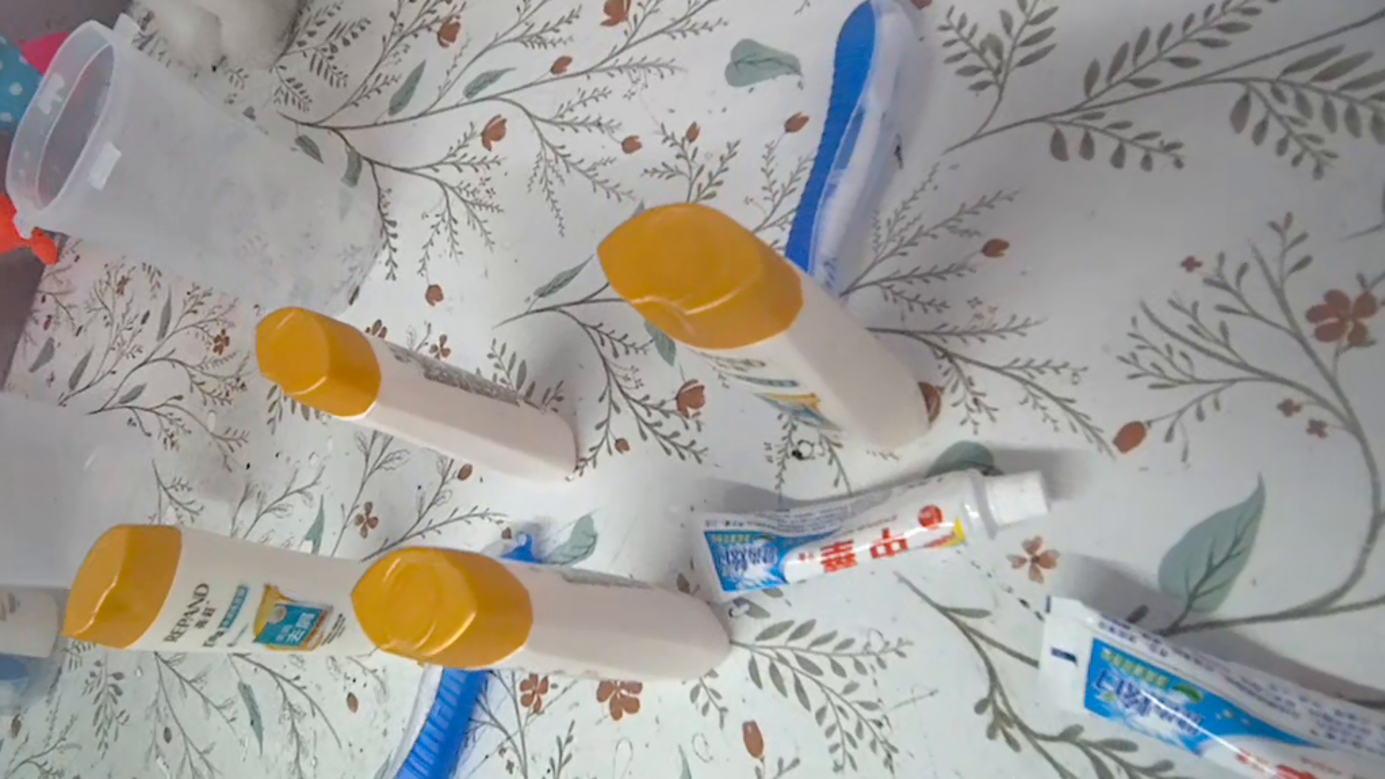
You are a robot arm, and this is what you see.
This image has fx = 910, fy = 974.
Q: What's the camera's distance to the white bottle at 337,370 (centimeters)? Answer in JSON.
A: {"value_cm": 24.9}
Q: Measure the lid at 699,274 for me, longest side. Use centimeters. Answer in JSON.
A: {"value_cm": 3.8}
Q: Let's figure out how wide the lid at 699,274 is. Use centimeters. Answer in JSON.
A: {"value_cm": 2.6}
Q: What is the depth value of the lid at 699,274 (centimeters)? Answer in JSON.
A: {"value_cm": 18.2}
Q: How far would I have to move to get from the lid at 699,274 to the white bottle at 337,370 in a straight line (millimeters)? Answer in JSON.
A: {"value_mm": 113}
